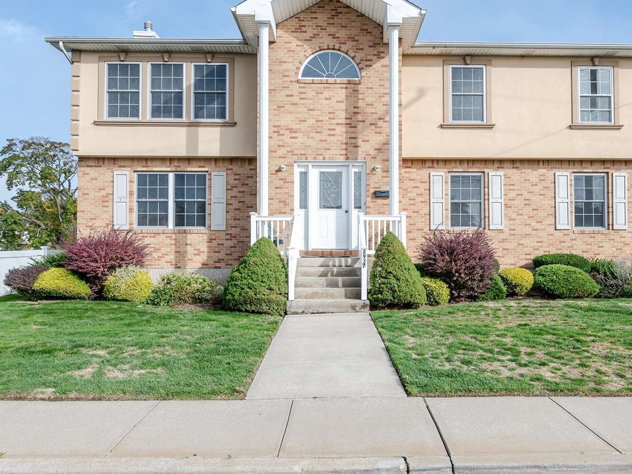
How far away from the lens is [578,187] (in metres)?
13.7

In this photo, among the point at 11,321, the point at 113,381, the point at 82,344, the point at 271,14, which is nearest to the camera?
the point at 113,381

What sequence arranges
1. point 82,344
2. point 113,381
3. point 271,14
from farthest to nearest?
point 271,14 → point 82,344 → point 113,381

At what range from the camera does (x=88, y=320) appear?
952cm

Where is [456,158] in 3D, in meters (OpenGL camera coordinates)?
(3.83, 2.13, -13.61)

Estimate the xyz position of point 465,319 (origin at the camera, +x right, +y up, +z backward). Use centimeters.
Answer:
(268, -147, -899)

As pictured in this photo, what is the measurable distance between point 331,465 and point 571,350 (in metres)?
4.48

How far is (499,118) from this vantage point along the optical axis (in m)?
13.5

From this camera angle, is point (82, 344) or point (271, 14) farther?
point (271, 14)

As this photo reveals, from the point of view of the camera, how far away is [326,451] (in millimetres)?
4123

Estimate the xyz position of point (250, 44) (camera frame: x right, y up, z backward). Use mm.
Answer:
(-1662, 4954, -13335)

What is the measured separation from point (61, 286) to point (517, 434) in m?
10.4

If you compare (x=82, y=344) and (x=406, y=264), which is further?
(x=406, y=264)

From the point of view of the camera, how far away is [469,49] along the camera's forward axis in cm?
1330

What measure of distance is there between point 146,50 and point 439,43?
767 centimetres

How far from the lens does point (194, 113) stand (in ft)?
45.3

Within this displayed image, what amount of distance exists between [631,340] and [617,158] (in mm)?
8117

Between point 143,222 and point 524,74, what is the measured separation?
11014mm

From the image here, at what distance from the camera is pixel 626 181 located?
13513mm

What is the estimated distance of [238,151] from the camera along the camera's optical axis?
13573 millimetres

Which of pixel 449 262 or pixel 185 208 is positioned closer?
pixel 449 262

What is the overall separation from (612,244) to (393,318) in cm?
807

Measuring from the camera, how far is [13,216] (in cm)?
2199
